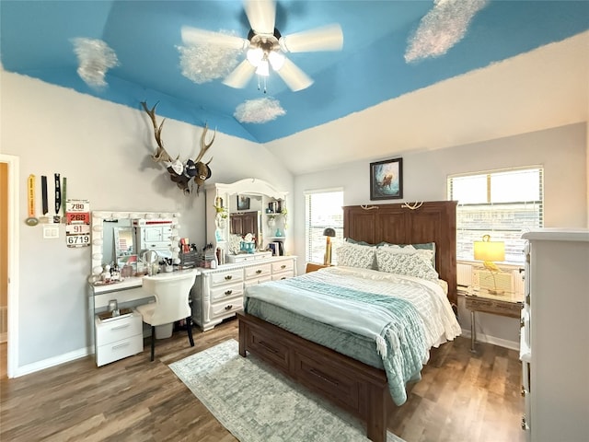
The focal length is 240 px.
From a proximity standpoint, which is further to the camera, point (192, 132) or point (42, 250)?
point (192, 132)

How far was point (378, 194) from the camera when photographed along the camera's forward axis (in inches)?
154

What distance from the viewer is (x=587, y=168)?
7.89 ft

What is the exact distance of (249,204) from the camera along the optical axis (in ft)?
13.7

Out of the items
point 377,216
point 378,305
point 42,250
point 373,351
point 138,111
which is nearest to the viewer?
point 373,351

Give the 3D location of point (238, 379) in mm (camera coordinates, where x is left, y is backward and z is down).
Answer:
(521, -2268, 1484)

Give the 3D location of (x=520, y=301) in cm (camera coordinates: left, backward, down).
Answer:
(-233, -250, 83)

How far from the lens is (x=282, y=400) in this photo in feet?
6.61

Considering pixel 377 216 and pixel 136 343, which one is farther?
pixel 377 216

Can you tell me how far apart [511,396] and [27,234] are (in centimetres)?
468

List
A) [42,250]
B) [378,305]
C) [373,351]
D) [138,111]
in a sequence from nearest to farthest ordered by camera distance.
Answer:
1. [373,351]
2. [378,305]
3. [42,250]
4. [138,111]

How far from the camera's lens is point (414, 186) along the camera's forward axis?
3545 millimetres

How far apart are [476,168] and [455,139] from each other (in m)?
0.45

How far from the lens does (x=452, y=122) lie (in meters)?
2.92

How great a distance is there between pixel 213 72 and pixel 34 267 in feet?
9.03

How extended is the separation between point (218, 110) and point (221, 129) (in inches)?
11.0

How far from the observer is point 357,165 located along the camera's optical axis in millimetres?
4184

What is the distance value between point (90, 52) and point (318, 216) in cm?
384

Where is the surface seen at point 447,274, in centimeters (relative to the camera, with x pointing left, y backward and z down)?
(-200, -316, 70)

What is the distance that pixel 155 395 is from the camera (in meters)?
2.09

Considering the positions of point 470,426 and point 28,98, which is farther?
point 28,98

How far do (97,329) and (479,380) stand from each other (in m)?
3.76

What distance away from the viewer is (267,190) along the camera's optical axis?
4273mm
